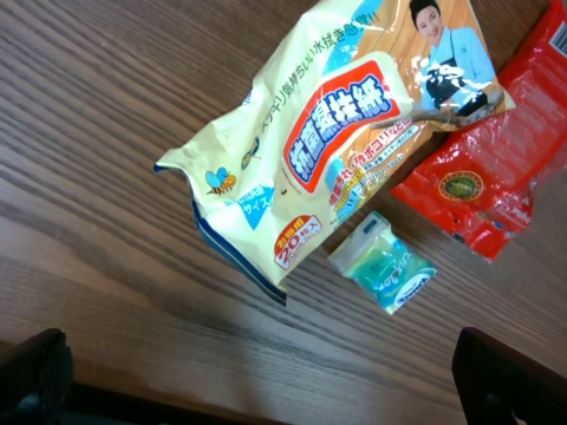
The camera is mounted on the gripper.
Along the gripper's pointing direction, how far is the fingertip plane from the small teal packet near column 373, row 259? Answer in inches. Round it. 6 in
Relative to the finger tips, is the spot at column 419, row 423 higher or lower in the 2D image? Lower
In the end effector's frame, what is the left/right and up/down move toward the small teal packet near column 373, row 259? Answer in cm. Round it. Right by 8 cm, down by 8 cm
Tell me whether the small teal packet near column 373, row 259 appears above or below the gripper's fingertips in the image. Above
